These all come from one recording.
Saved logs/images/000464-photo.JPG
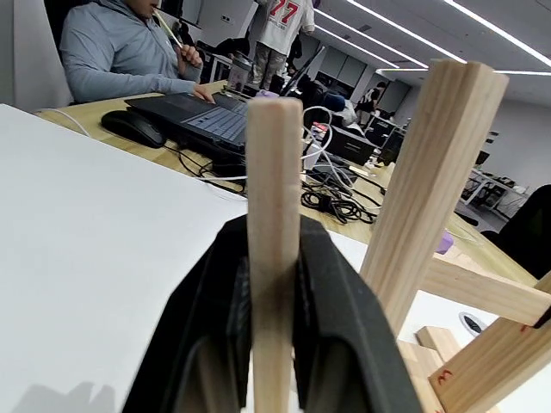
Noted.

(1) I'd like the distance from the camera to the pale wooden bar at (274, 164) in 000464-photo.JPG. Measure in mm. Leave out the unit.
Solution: 62
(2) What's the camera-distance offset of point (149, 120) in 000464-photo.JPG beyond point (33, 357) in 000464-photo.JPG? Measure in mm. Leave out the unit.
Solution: 371
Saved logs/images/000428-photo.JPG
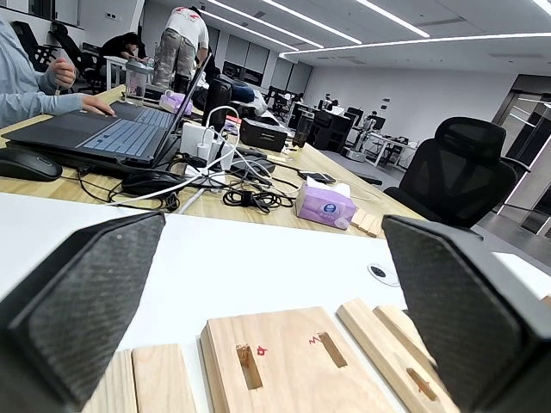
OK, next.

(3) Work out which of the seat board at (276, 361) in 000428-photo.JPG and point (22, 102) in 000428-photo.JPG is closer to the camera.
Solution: seat board at (276, 361) in 000428-photo.JPG
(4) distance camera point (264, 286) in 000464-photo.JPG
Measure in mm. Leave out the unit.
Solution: 69
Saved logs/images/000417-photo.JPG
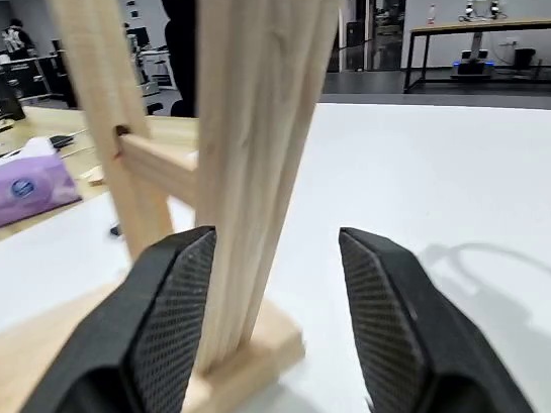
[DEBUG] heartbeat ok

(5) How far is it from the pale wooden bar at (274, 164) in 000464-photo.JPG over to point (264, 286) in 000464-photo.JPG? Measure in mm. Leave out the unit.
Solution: 32
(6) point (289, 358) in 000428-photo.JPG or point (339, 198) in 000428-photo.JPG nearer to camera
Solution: point (289, 358) in 000428-photo.JPG
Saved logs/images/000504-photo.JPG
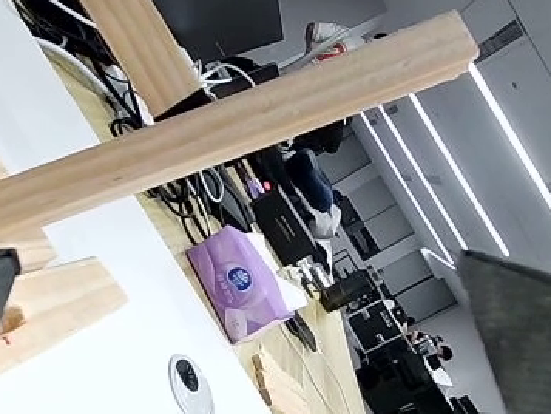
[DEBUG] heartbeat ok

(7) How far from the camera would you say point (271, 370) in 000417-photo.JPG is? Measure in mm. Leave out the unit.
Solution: 189
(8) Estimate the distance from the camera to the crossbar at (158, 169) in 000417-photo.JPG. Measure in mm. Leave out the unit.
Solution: 145
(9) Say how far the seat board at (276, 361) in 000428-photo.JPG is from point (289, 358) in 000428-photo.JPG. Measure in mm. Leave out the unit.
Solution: 15
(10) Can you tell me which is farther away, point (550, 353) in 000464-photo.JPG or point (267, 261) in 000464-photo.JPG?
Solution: point (550, 353) in 000464-photo.JPG
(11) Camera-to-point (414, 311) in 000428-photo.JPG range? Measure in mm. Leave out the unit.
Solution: 75
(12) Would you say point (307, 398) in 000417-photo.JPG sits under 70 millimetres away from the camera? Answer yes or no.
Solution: no
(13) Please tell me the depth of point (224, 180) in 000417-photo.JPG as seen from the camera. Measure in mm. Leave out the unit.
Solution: 104
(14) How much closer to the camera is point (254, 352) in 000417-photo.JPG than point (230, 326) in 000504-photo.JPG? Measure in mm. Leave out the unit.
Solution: 309
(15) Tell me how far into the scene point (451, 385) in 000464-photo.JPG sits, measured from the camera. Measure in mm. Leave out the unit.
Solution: 217
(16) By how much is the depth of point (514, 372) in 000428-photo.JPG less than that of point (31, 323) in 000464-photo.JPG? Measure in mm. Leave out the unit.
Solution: 131
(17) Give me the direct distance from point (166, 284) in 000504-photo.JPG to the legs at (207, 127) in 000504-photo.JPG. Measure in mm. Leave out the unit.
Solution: 255
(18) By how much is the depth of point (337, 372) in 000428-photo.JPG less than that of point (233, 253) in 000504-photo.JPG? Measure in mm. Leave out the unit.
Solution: 266
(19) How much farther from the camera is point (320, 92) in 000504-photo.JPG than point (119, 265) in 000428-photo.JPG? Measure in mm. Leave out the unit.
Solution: 104
